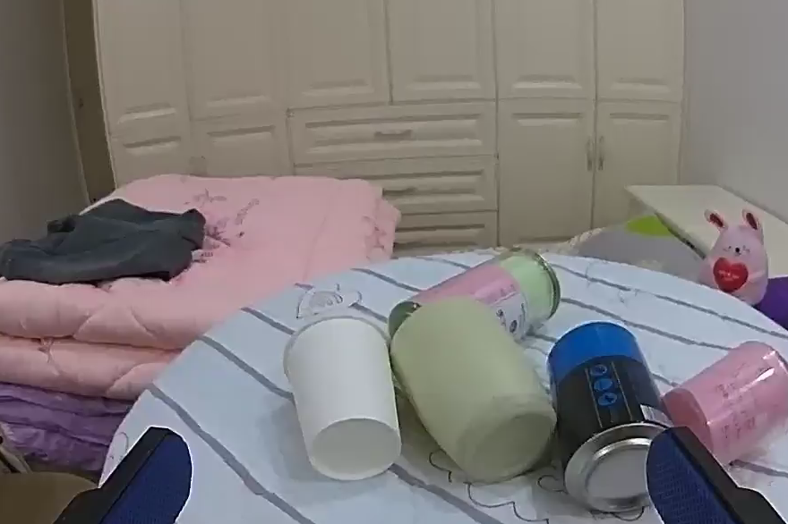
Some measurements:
Q: If a robot asked for the item further left, in the camera's view, chose wrongly, which did it take, the white paper cup located at [335, 359] or the green cup located at [469, 379]?
A: the green cup
Q: Pulling a string tight with the green cup located at [469, 379] as the anchor and the white paper cup located at [335, 359] as the far end, which way does it stretch in the image, left or right?
A: left
